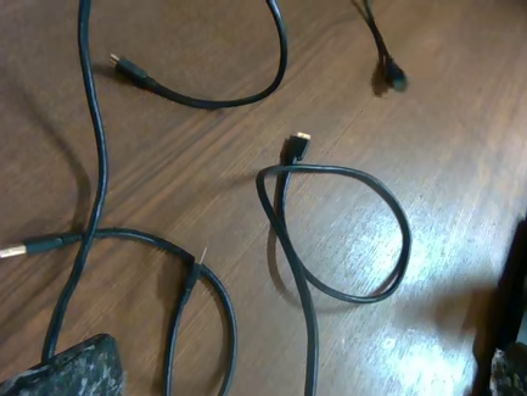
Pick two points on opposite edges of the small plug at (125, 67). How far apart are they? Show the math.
Actual span ~ 3.8 cm
Endpoints: (110, 57), (152, 86)
Apparent span = sqrt((152 - 110)**2 + (86 - 57)**2) = 51 px
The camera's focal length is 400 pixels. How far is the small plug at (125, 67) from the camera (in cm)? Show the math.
Depth = focal length * actual span / apparent span = 400 * 3.8 / 51 = 29.8 cm
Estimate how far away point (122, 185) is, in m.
0.28
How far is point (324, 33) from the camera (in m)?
0.42
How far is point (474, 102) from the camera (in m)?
0.51
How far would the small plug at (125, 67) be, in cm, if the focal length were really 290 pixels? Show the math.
Depth = focal length * actual span / apparent span = 290 * 3.8 / 51 = 21.6 cm
